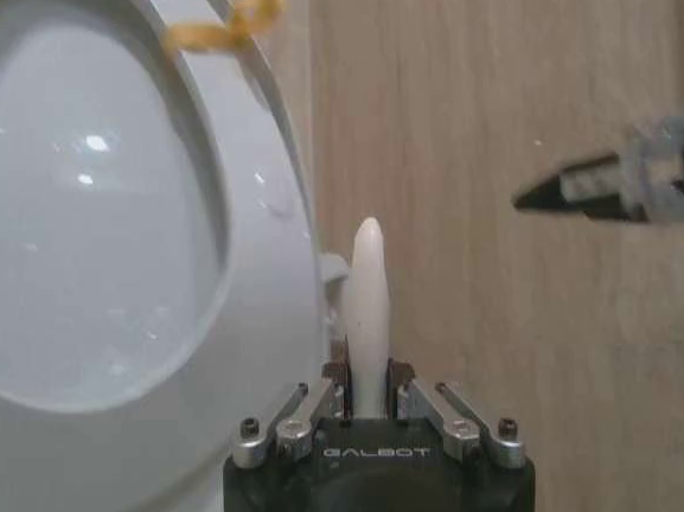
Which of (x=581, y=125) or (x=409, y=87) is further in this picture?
(x=409, y=87)

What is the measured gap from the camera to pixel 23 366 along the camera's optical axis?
10.73 inches

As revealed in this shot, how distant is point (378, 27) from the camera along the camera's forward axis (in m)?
0.77

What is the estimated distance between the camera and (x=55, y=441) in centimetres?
24.1

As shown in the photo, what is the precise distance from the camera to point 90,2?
0.37 meters

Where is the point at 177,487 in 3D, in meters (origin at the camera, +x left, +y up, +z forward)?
(0.128, -0.135, 0.299)

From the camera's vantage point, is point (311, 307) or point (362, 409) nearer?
point (362, 409)

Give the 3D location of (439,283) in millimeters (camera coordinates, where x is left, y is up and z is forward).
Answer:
(-158, -34, 631)

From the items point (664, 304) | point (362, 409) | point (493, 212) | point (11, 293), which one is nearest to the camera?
point (362, 409)

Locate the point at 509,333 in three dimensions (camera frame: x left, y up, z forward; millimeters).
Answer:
(-236, -83, 538)

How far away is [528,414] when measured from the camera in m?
0.51

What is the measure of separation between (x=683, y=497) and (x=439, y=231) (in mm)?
383

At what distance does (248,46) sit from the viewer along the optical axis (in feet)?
1.38

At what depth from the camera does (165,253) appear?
0.36 meters

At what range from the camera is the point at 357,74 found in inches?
31.96

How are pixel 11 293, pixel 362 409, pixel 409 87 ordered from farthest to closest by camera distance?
1. pixel 409 87
2. pixel 11 293
3. pixel 362 409

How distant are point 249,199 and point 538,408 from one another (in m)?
0.42

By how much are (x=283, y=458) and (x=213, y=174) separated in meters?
0.31

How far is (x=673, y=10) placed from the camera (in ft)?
1.37

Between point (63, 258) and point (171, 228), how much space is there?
0.283ft

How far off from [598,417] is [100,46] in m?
0.62

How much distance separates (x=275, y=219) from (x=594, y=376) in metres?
0.40

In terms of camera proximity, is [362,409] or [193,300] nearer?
[362,409]
